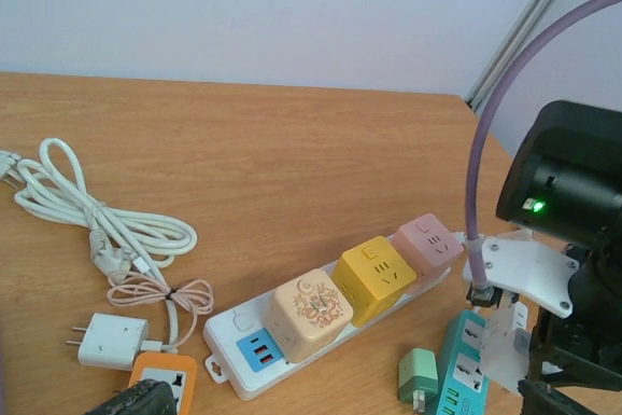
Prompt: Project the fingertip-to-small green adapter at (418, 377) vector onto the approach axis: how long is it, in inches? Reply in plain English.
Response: 9.6 inches from the fingertips.

